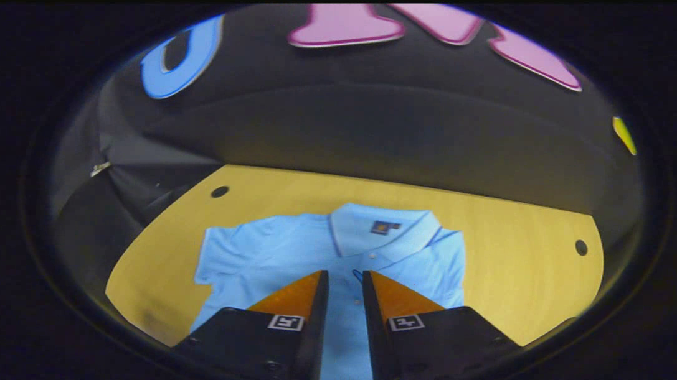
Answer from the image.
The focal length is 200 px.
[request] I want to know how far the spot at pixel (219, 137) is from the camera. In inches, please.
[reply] Approximately 15.0 inches.
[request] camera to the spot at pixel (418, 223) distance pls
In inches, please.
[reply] 11.9 inches, roughly.
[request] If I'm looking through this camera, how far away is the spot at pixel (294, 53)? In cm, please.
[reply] I'd estimate 17.0 centimeters.
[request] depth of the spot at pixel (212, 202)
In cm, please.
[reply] 41.1 centimeters.
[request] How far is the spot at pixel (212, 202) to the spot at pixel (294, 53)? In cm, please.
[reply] Estimated: 40.6 centimeters.
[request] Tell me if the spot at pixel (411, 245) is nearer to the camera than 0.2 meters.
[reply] No
